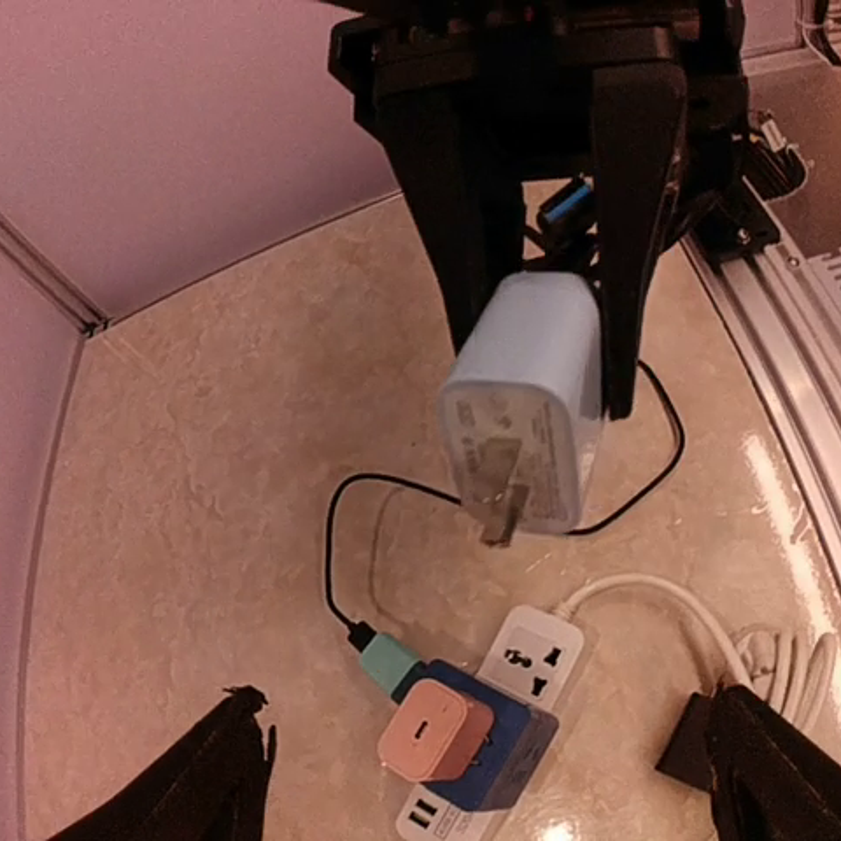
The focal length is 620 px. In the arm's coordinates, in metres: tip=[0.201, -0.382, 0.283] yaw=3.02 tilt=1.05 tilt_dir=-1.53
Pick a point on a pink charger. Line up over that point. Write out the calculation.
Pink charger: at (433, 736)
Going straight down, the gripper lands at: (619, 751)
Error right in the picture: about -0.063 m
Error up in the picture: about 0.007 m
Picture right, in the arm's axes = (cos(yaw), sin(yaw)) = (cos(3.02), sin(3.02)) = (-0.993, 0.121)
Picture up, in the arm's axes = (-sin(yaw), cos(yaw)) = (-0.121, -0.993)
Move = error right * picture right + error up * picture up = -0.063 * (-0.993, 0.121) + 0.007 * (-0.121, -0.993) = (0.062, -0.015) m
New position = tip + move = (0.201, -0.382) + (0.062, -0.015) = (0.263, -0.397) m
Distance to move = sqrt(0.062^2 + (-0.015)^2) = 0.064 m
Lined up before the move (within 0.02 m)? 0.064 >= 0.02, so no
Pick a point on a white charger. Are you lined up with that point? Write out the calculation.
White charger: at (522, 389)
Going straight down, the gripper lands at: (619, 751)
Error right in the picture: about 0.012 m (measured parallel to the ground, though from here the point appears left of the landing spot)
Error up in the picture: about 0.055 m
Picture right, in the arm's axes = (cos(yaw), sin(yaw)) = (cos(3.02), sin(3.02)) = (-0.993, 0.121)
Picture up, in the arm's axes = (-sin(yaw), cos(yaw)) = (-0.121, -0.993)
Move = error right * picture right + error up * picture up = 0.012 * (-0.993, 0.121) + 0.055 * (-0.121, -0.993) = (-0.019, -0.053) m
New position = tip + move = (0.201, -0.382) + (-0.019, -0.053) = (0.182, -0.435) m
Distance to move = sqrt((-0.019)^2 + (-0.053)^2) = 0.056 m
Lined up (within 0.02 m)? 0.056 >= 0.02, so no
